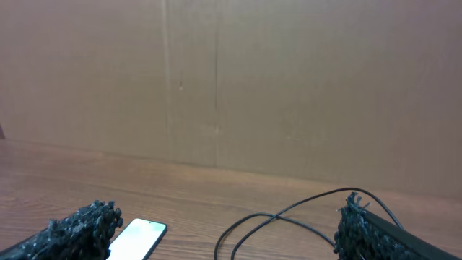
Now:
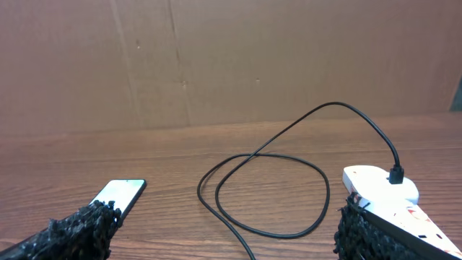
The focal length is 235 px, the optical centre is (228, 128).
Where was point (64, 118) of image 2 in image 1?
[103, 139]
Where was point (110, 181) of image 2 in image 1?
[134, 219]
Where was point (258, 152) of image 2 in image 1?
[280, 214]
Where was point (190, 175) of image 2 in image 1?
[209, 228]
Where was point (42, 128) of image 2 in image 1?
[82, 143]
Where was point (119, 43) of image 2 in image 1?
[164, 83]
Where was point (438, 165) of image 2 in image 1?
out of view
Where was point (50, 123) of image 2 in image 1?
[90, 140]
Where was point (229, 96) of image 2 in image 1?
[259, 147]
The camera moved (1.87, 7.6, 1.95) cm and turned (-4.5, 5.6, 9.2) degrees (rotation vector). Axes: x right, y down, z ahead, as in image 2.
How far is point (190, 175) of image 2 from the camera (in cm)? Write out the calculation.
In image 1: (209, 228)
Lens distortion: small
With the camera's turn undone = (209, 228) rotated by (4.5, -5.6, -9.2) degrees = (201, 211)
Parallax in y = 211 - 175 = 36 px
Pixels from centre = 211 - 128 = 83 px
Depth = (focal length · move down - pixels from centre · move ahead) / parallax = (235 · 7.6 - 83 · 1.95) / 36 = (1786 - 161.85) / 36 = 1624.15 / 36 = 45.1 cm
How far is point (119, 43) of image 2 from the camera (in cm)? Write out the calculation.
In image 1: (164, 83)
Lens distortion: small
With the camera's turn undone = (164, 83) rotated by (4.5, -5.6, -9.2) degrees = (129, 75)
Parallax in y = 75 - 43 = 32 px
Pixels from centre = 75 - 128 = -53 px
Depth = (focal length · move down - pixels from centre · move ahead) / parallax = (235 · 7.6 - (-53) · 1.95) / 32 = (1786 - (-103.35)) / 32 = 1889.35 / 32 = 59.0 cm
